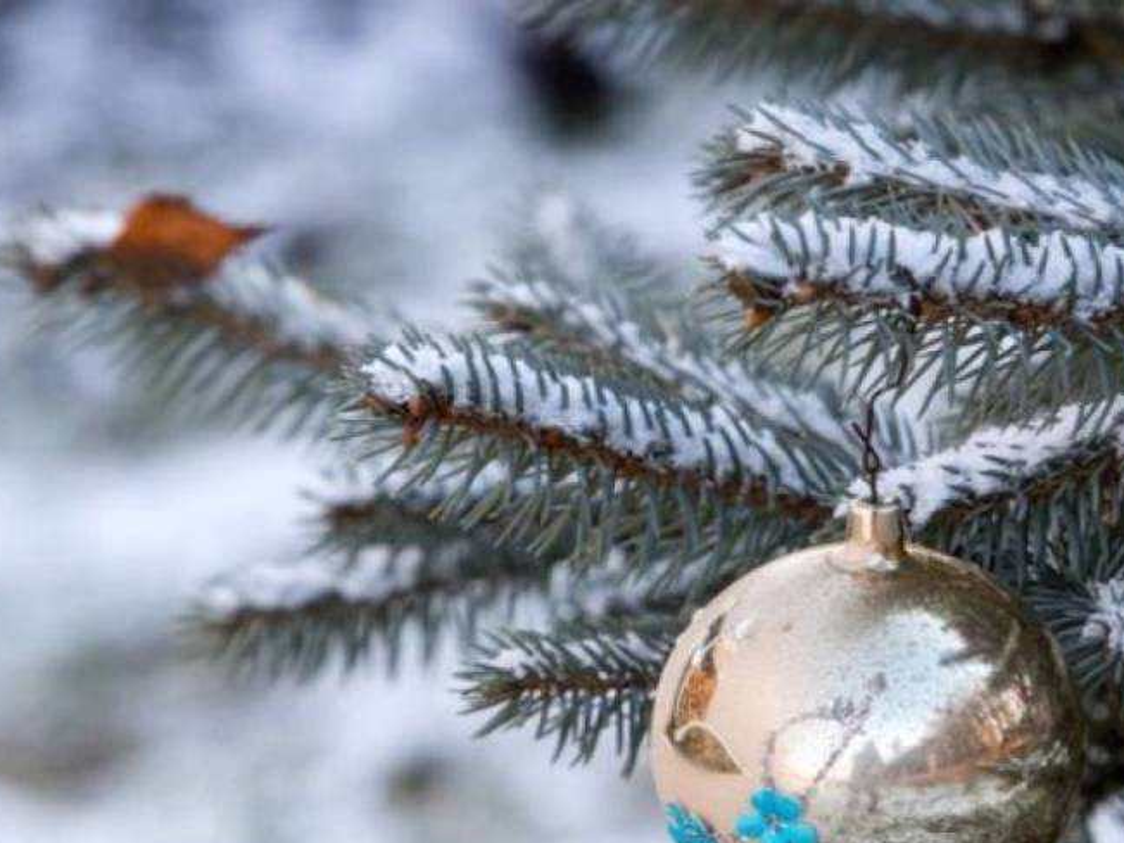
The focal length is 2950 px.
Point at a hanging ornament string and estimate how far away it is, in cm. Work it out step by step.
Pixel: (872, 413)
Endpoints: (869, 500), (903, 335)
Apparent span = √((903 − 869)² + (500 − 335)²) = 168 px
Physical span ≈ 2.6 cm
Depth = focal length × physical span / apparent span = 2950 × 2.6 / 168 = 45.7 cm
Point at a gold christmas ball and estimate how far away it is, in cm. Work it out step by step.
Pixel: (867, 738)
Endpoints: (653, 721), (1081, 755)
Apparent span = √((1081 − 653)² + (755 − 721)²) = 429 px
Physical span ≈ 6.4 cm
Depth = focal length × physical span / apparent span = 2950 × 6.4 / 429 = 44.0 cm
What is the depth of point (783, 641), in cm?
44.0
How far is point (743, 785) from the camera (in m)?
0.442
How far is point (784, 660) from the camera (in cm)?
43.9
